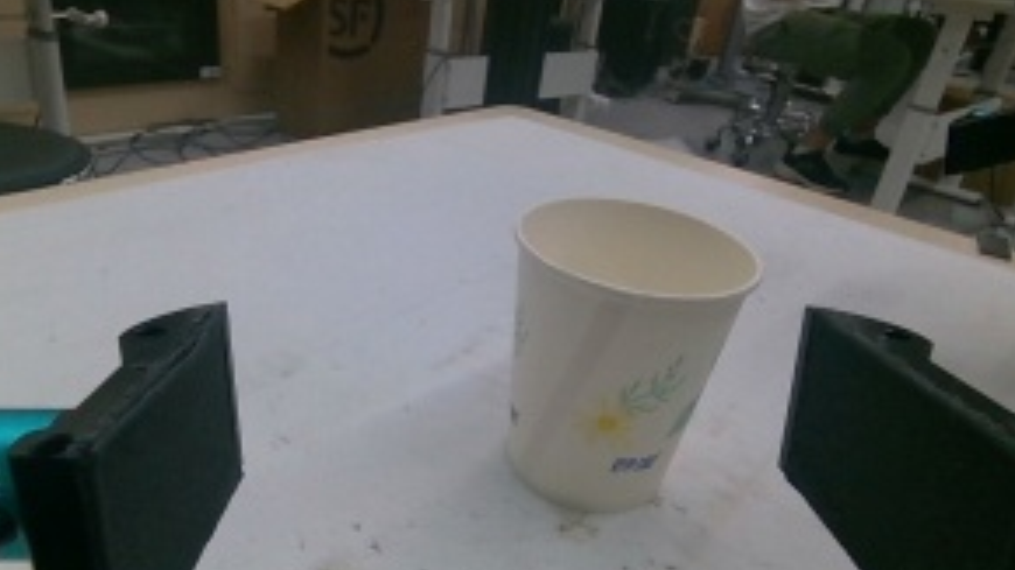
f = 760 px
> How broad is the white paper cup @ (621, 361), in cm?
5.6 cm.
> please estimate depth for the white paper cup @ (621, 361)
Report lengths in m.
0.204 m.
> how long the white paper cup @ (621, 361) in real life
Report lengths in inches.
3.8 in.
